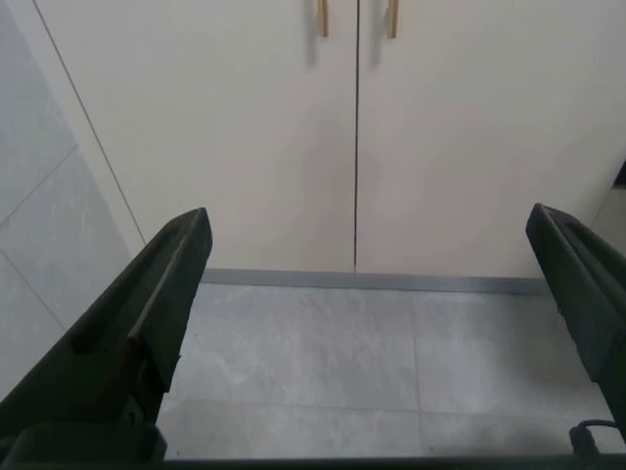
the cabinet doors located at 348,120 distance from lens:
621mm
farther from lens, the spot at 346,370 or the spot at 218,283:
the spot at 218,283
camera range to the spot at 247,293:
949mm
